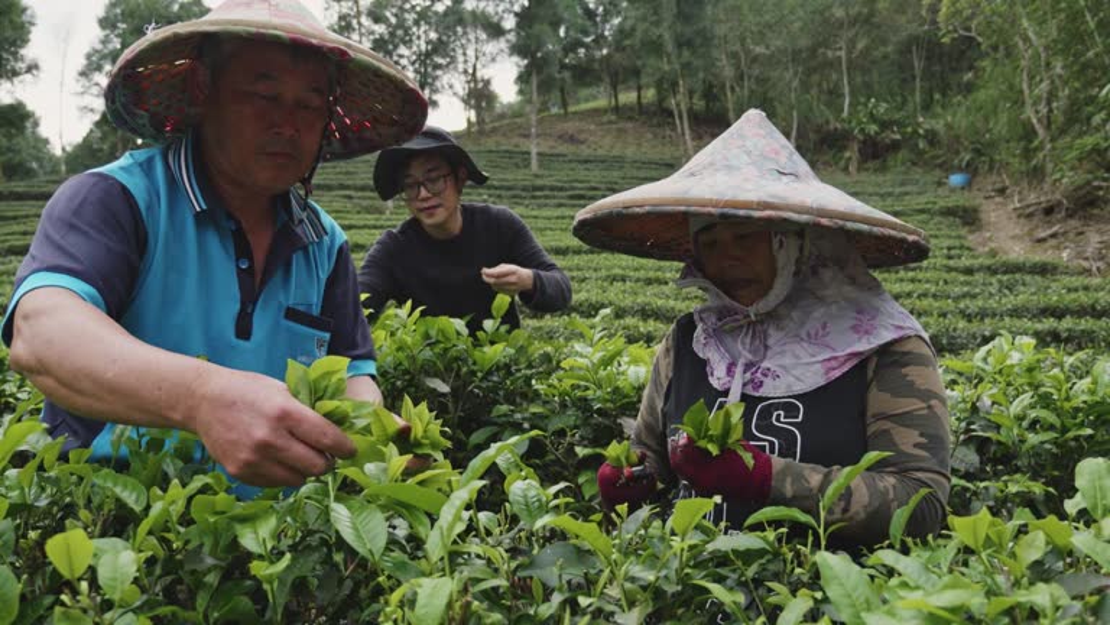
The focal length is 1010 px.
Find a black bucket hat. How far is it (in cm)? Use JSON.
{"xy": [412, 149], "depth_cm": 233.1}
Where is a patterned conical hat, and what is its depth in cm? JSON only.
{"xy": [742, 194], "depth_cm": 146.6}
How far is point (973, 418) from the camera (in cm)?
188.3
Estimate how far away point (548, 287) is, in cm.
226.6
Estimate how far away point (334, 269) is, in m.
1.570
